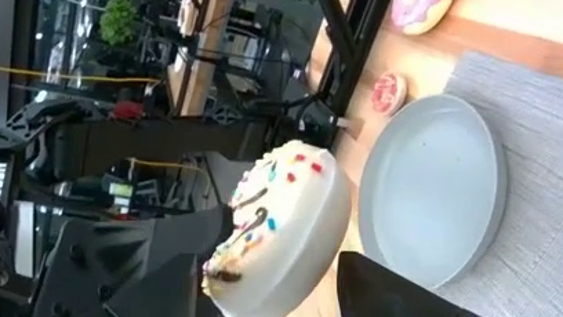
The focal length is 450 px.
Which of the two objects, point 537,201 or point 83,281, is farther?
point 537,201

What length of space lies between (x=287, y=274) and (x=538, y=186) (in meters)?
0.346

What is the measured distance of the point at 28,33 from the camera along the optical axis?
3534 mm

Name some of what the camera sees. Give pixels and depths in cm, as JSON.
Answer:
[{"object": "white-iced sprinkled donut", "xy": [284, 226], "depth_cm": 9.2}]

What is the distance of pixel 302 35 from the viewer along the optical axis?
9.953 feet

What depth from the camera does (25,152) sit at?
0.413 meters

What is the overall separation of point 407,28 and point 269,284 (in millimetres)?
521

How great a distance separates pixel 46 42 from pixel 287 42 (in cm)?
203.8

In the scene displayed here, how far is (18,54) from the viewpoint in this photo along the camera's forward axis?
3.575 metres

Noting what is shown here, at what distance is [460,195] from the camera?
0.444 m

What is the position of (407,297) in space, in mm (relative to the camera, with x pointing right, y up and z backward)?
(22, -25, -80)

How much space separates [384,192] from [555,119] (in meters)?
0.209

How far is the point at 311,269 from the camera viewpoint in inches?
3.63

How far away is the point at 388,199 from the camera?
543 mm

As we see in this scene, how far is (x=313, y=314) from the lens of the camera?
667mm

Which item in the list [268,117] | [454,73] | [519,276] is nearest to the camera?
[519,276]

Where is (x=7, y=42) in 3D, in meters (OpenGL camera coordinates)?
(-2.268, 0.973, -3.540)

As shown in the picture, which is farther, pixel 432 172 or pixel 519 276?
pixel 432 172
